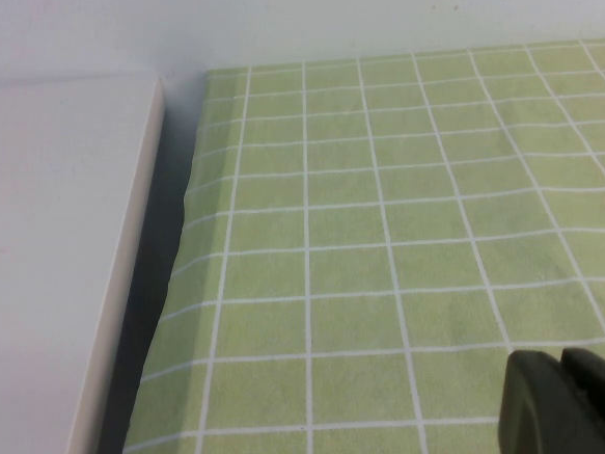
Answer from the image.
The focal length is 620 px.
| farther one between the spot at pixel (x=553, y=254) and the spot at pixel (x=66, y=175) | spot at pixel (x=66, y=175) |
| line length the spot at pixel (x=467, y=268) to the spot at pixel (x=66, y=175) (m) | 0.317 |
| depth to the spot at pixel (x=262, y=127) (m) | 0.532 |
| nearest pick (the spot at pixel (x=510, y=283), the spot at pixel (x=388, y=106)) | spot at pixel (x=510, y=283) |
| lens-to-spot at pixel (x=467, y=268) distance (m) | 0.375 |
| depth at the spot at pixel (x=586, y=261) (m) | 0.371 |
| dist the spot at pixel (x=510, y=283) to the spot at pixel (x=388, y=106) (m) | 0.230 |
